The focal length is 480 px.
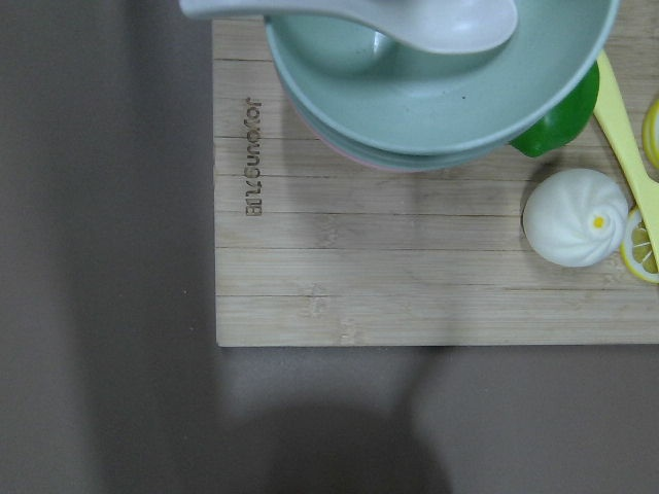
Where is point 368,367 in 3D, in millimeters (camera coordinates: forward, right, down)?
(327, 26, 84)

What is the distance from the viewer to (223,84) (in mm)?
284

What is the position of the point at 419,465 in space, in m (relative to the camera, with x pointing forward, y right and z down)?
(0.339, 0.063, 0.157)

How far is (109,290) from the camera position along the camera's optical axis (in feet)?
1.02

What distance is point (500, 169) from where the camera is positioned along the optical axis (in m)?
0.30

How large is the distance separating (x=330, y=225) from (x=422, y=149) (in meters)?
0.12

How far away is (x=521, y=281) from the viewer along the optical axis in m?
0.31

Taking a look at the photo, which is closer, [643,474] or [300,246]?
[300,246]

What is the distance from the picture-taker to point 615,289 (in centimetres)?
31.6

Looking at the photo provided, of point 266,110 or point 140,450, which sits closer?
point 266,110

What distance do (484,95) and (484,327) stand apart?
0.16 meters

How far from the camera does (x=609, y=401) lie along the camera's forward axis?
342mm

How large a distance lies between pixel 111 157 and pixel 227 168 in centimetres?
7.6

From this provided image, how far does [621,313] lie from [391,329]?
156mm

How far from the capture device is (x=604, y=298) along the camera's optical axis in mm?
316

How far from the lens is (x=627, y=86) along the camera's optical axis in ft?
0.98

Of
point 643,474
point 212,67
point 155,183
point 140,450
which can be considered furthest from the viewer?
point 643,474

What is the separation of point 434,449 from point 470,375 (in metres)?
0.06

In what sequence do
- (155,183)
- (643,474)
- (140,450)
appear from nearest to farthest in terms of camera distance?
(155,183)
(140,450)
(643,474)

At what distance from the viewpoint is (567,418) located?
1.120 ft

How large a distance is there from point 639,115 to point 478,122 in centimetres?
16.8

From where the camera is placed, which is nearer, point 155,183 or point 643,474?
point 155,183

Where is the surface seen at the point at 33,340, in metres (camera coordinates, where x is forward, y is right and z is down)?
(0.311, -0.195, 0.062)
